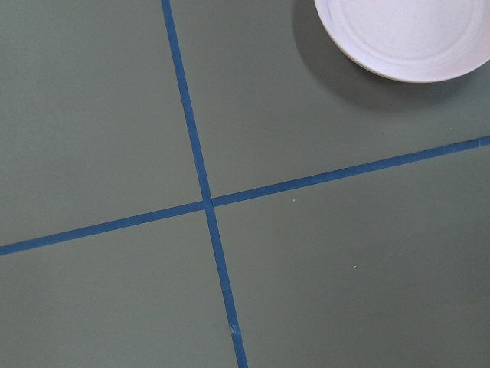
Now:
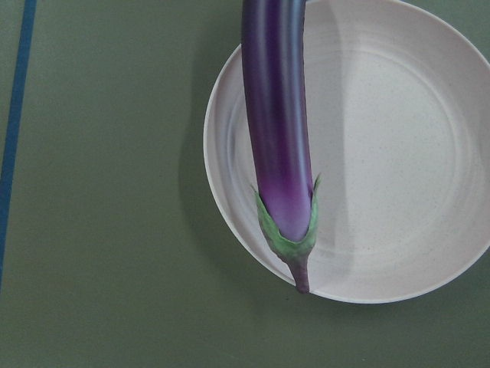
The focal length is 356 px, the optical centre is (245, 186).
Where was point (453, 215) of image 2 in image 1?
[486, 19]
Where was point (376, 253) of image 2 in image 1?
[443, 56]
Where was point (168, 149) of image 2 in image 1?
[285, 28]
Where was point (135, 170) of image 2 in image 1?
[267, 47]
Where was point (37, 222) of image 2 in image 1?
[212, 98]
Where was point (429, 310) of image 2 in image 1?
[485, 85]
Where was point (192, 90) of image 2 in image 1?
out of view
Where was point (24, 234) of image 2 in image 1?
[206, 107]
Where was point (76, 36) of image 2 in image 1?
out of view
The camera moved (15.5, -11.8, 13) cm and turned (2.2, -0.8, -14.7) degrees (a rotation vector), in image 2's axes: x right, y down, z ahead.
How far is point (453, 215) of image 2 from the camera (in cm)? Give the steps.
Same point in image 1: (486, 19)
Lens distortion: small
Without the rotation = (486, 19) rotated by (-2.2, 0.8, 14.7) degrees = (523, 100)
Disparity in y = 100 - 215 = -115 px
Pixels from centre = 100 - 186 = -86 px
Depth = (focal length * move down - pixels from centre * move ahead) / disparity = (356 * (-11.8) - (-86) * 13) / (-115) = (-4200.8 - (-1118)) / (-115) = -3082.8 / (-115) = 26.8 cm
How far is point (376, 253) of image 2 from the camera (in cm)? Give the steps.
Same point in image 1: (443, 56)
Lens distortion: small
Without the rotation = (443, 56) rotated by (-2.2, 0.8, 14.7) degrees = (472, 125)
Disparity in y = 125 - 253 = -128 px
Pixels from centre = 125 - 186 = -61 px
Depth = (focal length * move down - pixels from centre * move ahead) / disparity = (356 * (-11.8) - (-61) * 13) / (-128) = (-4200.8 - (-793)) / (-128) = -3407.8 / (-128) = 26.6 cm
